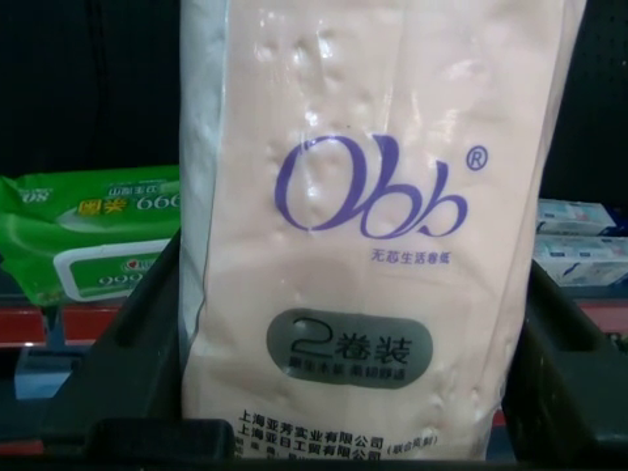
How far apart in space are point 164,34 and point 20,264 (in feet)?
1.097

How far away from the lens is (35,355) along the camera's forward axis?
667mm

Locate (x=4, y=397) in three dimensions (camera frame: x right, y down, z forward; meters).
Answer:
(-0.485, 0.254, 0.657)

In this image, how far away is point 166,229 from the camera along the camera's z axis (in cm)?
31.5

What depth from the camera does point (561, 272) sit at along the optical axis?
1.601ft

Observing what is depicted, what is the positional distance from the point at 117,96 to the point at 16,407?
509 mm

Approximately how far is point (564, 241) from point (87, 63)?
60.5 centimetres

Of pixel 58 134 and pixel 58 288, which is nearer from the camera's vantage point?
pixel 58 288

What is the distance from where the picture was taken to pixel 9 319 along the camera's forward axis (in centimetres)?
35.1

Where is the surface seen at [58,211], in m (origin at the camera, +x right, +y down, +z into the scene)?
(-0.178, -0.017, 0.293)

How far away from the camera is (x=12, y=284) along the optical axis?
1.172ft

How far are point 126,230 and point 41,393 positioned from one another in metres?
0.538

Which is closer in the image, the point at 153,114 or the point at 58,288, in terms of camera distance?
the point at 58,288

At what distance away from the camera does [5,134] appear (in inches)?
20.26

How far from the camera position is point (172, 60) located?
0.524 m

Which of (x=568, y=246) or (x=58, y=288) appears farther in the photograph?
(x=568, y=246)

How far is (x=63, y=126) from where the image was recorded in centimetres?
53.9

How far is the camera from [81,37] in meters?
0.488

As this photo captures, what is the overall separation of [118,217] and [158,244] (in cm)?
3.4

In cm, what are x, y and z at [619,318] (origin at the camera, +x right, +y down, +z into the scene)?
(38.7, 10.5, 54.6)

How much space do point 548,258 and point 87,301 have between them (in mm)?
463
